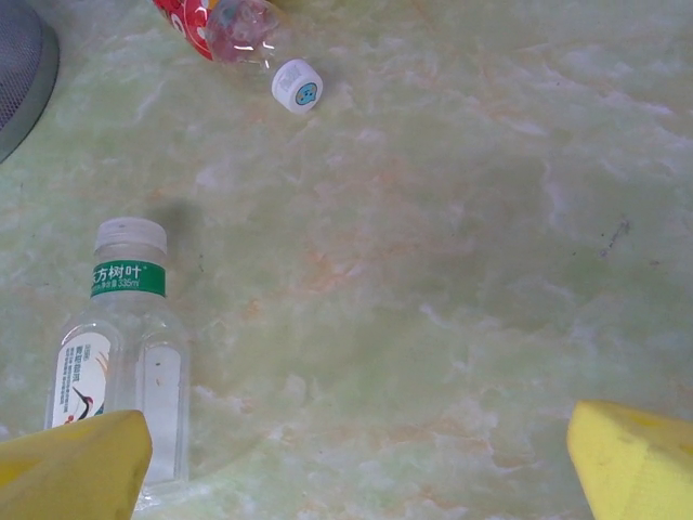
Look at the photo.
(1) How wide must the gripper open to fit around the white cap seen at (297,83), in cm? Tell me briefly.
Solution: Somewhere near 3.1 cm.
(2) Who is nearer to the camera, the label seen at (82,356) or the white cap seen at (297,83)? Answer in a sentence.
Solution: That's the label.
